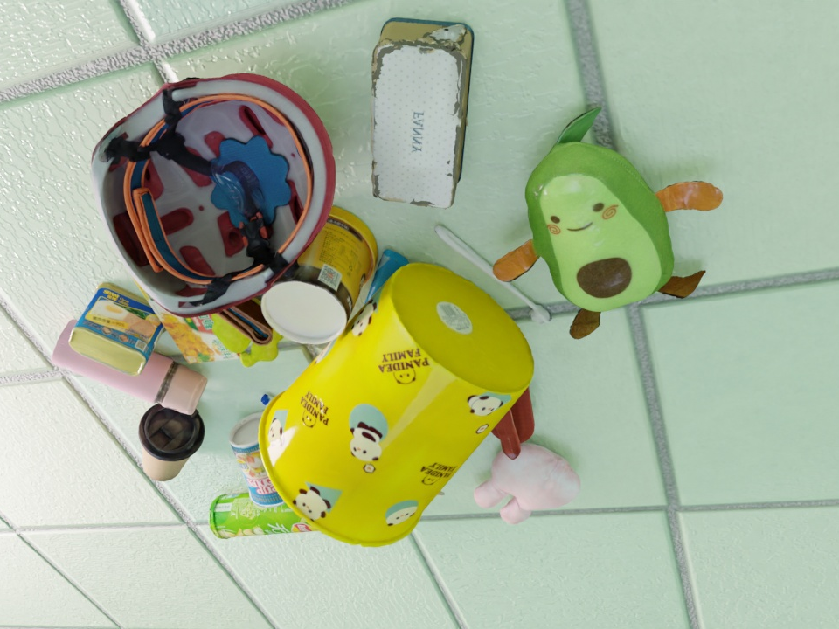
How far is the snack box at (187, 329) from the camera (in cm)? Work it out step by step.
Edge pixels: (149, 299), (237, 357)
Real size across the line of sight ≈ 13.2 cm
Apparent size = √((237 − 149)² + (357 − 299)²) = 105 px
Focal length ≈ 800 px
Distance = focal length × real size ÷ apparent size = 800 × 13.2 ÷ 105 = 100.6 cm
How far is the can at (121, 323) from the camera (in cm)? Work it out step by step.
Edge pixels: (79, 316), (153, 352)
Real size across the line of sight ≈ 10.4 cm
Apparent size = √((153 − 79)² + (352 − 316)²) = 82 px
Distance = focal length × real size ÷ apparent size = 800 × 10.4 ÷ 82 = 101.5 cm
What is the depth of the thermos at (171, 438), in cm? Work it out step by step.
Edge pixels: (158, 404), (158, 481)
Real size across the line of sight ≈ 11.4 cm
Apparent size = 481 − 404 = 77 px
Distance = focal length × real size ÷ apparent size = 800 × 11.4 ÷ 77 = 118.4 cm
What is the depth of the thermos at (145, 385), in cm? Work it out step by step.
Edge pixels: (57, 339), (201, 396)
Real size across the line of sight ≈ 21.2 cm
Apparent size = √((201 − 57)² + (396 − 339)²) = 155 px
Distance = focal length × real size ÷ apparent size = 800 × 21.2 ÷ 155 = 109.4 cm
